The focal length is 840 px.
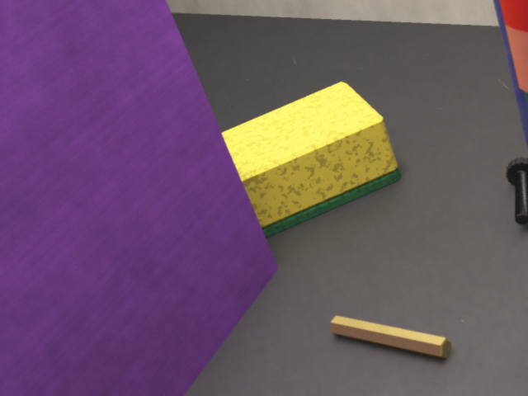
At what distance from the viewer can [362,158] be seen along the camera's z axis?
45.1 cm

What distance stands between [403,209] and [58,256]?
7.62 inches

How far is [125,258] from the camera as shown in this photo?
13.43 inches

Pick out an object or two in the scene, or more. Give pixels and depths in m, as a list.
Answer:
- bolt (520, 187): 0.397 m
- sponge (312, 157): 0.444 m

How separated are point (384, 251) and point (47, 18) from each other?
193 mm

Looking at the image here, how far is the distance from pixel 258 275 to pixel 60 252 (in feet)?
0.41

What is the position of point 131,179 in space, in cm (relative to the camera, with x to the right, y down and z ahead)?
(-5.4, -0.8, 34.4)

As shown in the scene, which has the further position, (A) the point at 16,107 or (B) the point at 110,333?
(B) the point at 110,333

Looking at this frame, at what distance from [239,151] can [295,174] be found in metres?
0.04

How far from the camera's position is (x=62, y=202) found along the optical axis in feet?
1.03

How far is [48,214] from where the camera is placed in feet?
1.01

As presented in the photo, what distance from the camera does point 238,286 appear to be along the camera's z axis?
0.40 meters

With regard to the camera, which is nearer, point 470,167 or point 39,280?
point 39,280

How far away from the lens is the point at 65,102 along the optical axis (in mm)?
317

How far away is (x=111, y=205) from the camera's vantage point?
0.34m

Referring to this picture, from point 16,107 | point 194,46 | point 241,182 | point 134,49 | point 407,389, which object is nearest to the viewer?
point 16,107

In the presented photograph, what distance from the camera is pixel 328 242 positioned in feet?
1.42

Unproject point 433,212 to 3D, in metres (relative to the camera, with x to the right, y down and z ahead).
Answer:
(0.085, 0.007, 0.423)
